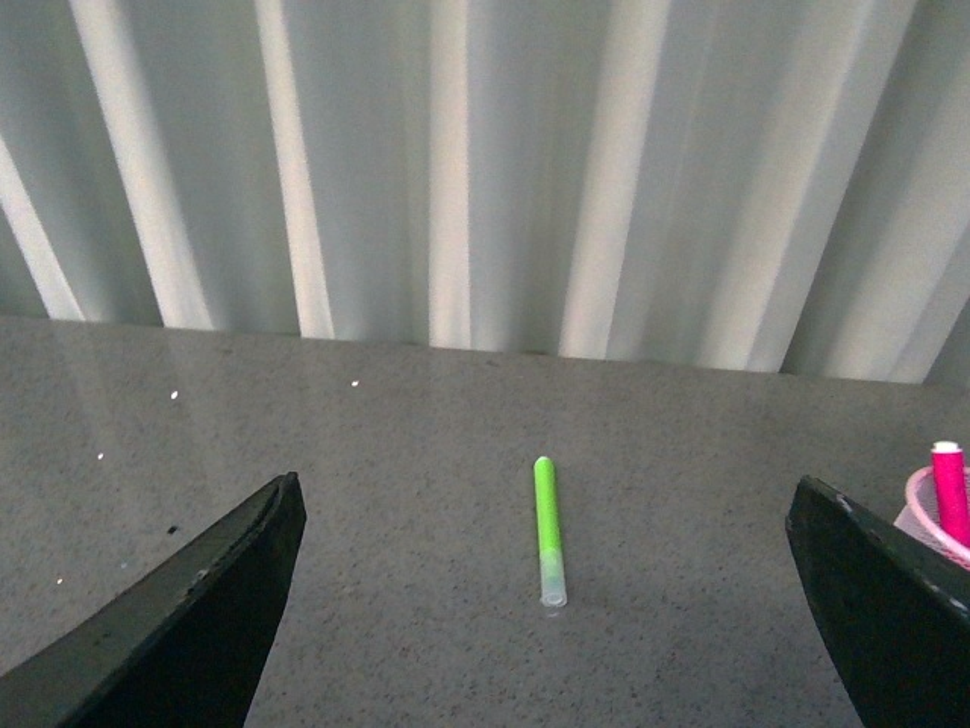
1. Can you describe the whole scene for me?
A green pen-like stick rests on a dark grey speckled surface between two black gripper fingers. At the right edge, part of a pink basket holds a pink stick with a white end. Pale grey folds, like a curtain, run across the background.
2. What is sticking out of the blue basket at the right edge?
The basket is pink, not blue; a pink pen-like stick pokes out of it.
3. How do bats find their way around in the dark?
Many bats make high-pitched calls and listen for the echoes.
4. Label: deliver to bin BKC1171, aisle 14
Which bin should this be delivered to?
It should be delivered to bin BKC1171.
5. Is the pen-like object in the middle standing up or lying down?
It is lying down on the speckled surface.
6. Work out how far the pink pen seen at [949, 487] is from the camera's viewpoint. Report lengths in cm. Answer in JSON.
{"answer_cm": 37.4}
